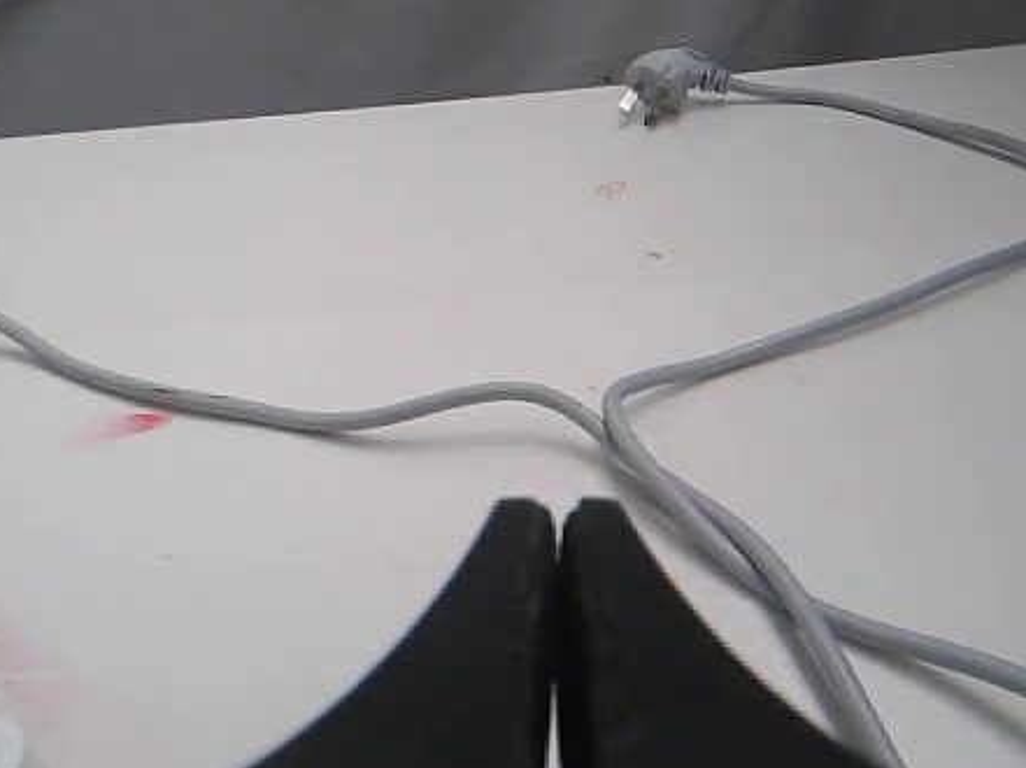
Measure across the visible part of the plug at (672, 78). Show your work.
True size ≈ 5.4 cm
Edges: (620, 103), (708, 61)
Size in pixels = √((708 - 620)² + (103 - 61)²) = 98 px
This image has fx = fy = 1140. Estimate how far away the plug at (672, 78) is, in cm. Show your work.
Depth = focal length · true size / size in pixels = 1140 · 5.4 / 98 = 62.8 cm
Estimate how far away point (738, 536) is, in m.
0.350
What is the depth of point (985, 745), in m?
0.294
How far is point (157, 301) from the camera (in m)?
0.506
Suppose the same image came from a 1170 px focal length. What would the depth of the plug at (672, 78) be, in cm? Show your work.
Depth = focal length · true size / size in pixels = 1170 · 5.4 / 98 = 64.5 cm
